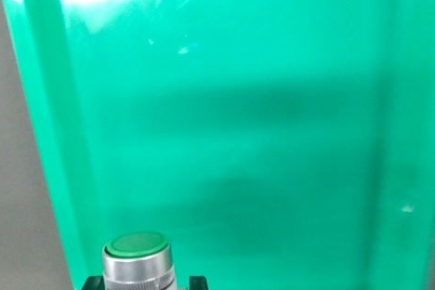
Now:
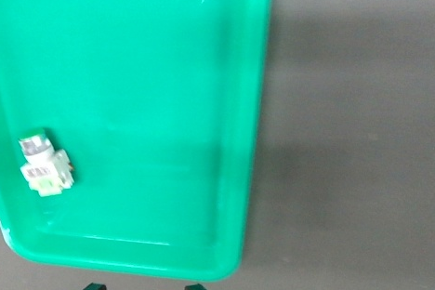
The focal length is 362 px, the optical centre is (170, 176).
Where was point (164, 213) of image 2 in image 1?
[302, 269]
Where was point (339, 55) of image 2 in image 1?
out of view
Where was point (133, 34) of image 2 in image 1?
[274, 32]
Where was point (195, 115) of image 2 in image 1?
[353, 129]
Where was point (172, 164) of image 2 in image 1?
[318, 200]
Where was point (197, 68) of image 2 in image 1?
[358, 66]
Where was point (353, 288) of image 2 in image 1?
out of view
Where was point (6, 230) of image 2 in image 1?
out of view
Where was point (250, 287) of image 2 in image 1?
out of view
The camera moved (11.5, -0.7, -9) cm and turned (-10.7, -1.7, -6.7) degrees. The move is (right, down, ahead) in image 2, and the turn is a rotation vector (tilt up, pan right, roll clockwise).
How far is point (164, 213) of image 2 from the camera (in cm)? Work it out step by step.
In image 1: (302, 269)
Lens distortion: small
Corrected for the turn = (302, 269) rotated by (10.7, 1.7, 6.7) degrees = (302, 215)
Parallax in x = 302 - 164 = 138 px
Pixels from centre = 302 - 170 = 132 px
Depth = (focal length * move right - pixels from centre * move ahead) / parallax = (362 * 11.5 - 132 * (-9)) / 138 = (4163 - (-1188)) / 138 = 5351 / 138 = 38.8 cm
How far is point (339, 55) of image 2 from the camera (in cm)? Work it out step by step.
In image 1: out of view, so can't triangulate
Depth ~ 28.1 cm
